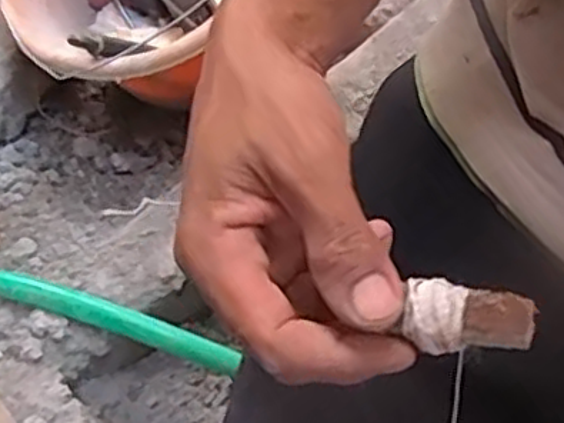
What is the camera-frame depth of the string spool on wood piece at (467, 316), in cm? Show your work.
Opposite edges: (403, 310), (534, 335)
True size parallel to the image plane ≈ 4.4 cm
Size in the image = √((534 − 403)² + (335 − 310)²) = 133 px
Focal length ≈ 830 px
Distance from the camera = focal length × true size / size in the image = 830 × 4.4 / 133 = 27.5 cm
